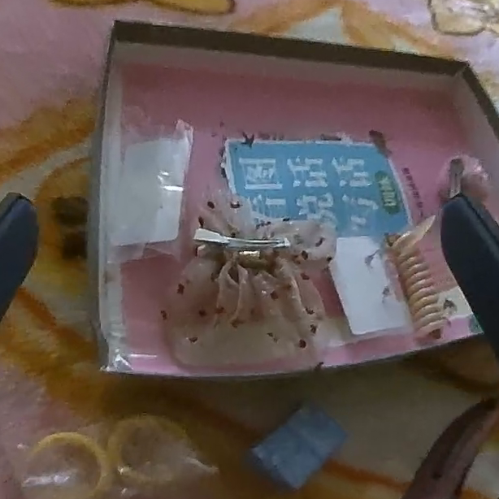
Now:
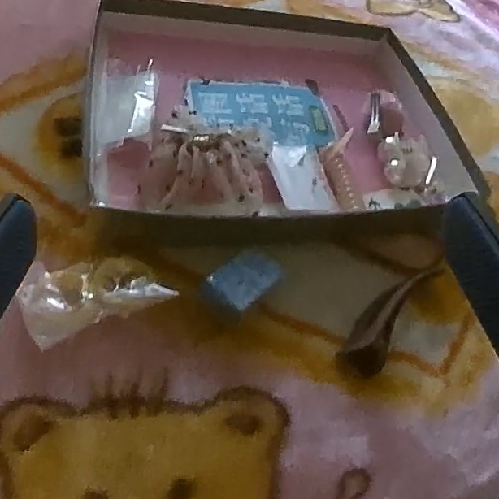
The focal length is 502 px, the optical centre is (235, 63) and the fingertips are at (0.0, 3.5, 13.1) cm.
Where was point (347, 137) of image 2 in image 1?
[425, 226]
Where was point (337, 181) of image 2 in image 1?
[412, 286]
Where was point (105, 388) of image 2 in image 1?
out of view
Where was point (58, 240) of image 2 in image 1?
[60, 379]
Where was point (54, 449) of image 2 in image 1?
out of view
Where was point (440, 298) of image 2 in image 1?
out of view
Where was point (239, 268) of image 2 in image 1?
[294, 432]
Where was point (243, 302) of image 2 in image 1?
[299, 479]
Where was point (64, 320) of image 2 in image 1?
out of view
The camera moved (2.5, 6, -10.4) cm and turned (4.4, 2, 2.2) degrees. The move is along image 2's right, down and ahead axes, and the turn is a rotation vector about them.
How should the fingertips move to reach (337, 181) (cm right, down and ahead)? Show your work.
Match in image 1: (412, 286)
Lens distortion: too large to triangulate
Depth by eye ≈ 35.9 cm
Right of the camera ≈ 7.5 cm
Down from the camera ≈ 8.7 cm
From the fingertips = (right, down, depth) − fingertips = (7.5, 8.7, 35.9) − (0.0, 3.5, 13.1) = (7.5, 5.2, 22.8) cm
Is that point where the fingertips would close? no
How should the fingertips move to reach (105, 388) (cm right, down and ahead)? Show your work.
Match in image 1: out of view, so can't triangulate
Depth by eye ≈ 21.4 cm
Right of the camera ≈ -6.8 cm
Down from the camera ≈ 16.8 cm
From the fingertips = (right, down, depth) − fingertips = (-6.8, 16.8, 21.4) − (0.0, 3.5, 13.1) = (-6.8, 13.3, 8.3) cm
Is that point where the fingertips would close? no
